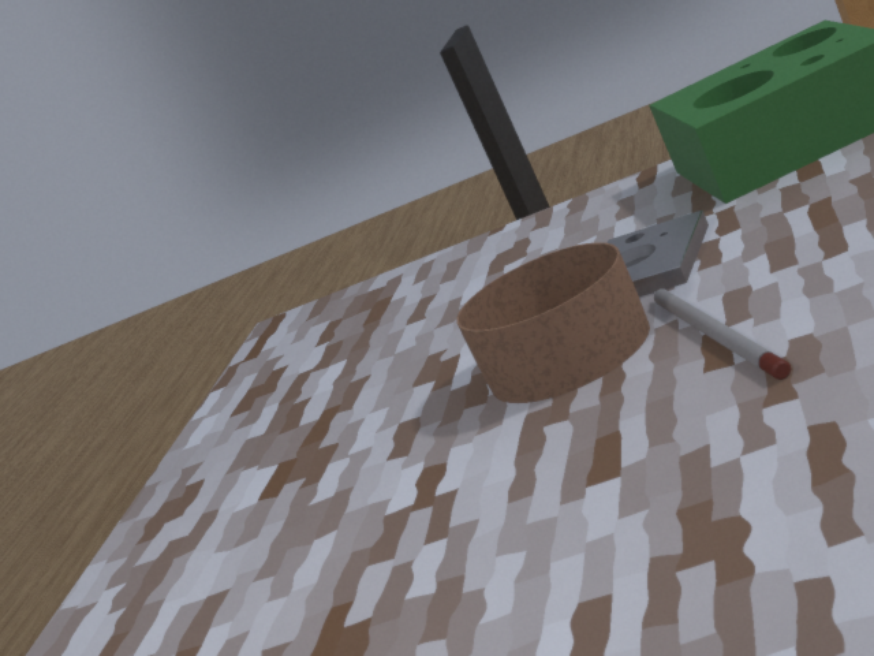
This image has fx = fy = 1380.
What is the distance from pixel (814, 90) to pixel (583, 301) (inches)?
About 8in
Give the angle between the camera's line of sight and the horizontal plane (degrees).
About 17 degrees
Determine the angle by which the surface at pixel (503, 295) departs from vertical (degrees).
About 0 degrees
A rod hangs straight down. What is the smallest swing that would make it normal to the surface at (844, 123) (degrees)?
About 90 degrees
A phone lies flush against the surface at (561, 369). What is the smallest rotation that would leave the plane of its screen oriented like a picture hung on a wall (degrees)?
About 2 degrees
